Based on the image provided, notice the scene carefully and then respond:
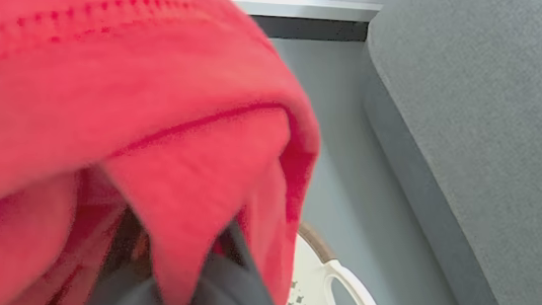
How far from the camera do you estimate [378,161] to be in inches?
27.95

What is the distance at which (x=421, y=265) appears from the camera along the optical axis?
64.2 centimetres

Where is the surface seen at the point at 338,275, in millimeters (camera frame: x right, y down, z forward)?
(48, 90, 383)

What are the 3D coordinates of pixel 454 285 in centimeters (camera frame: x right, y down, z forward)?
(19.6, 14.5, 58.8)

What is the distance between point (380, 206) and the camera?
0.67 metres

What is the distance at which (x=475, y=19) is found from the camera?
20.64 inches

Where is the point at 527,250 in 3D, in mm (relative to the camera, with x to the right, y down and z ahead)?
(223, 87, 488)

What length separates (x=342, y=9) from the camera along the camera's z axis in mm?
766

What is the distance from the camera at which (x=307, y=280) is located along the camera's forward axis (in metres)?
0.40

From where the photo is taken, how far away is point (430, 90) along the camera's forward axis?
0.57 metres

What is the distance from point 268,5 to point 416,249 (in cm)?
37.3

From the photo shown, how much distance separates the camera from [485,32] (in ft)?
1.69

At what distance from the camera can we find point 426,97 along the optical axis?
0.58m
